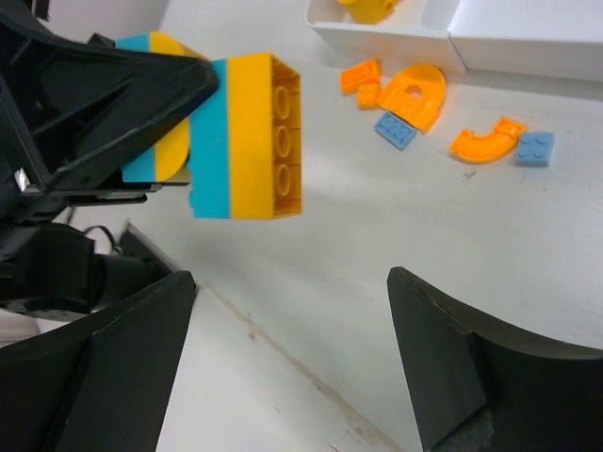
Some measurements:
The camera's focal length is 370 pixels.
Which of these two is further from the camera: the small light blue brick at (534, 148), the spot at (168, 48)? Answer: The small light blue brick at (534, 148)
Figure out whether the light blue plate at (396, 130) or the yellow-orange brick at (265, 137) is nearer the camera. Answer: The yellow-orange brick
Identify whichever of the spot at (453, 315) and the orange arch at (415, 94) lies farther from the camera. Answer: The orange arch at (415, 94)
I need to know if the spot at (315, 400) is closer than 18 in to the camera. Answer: Yes
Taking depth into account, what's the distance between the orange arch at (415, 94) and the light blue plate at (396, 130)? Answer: Around 1.1 in
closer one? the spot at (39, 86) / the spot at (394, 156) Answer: The spot at (39, 86)
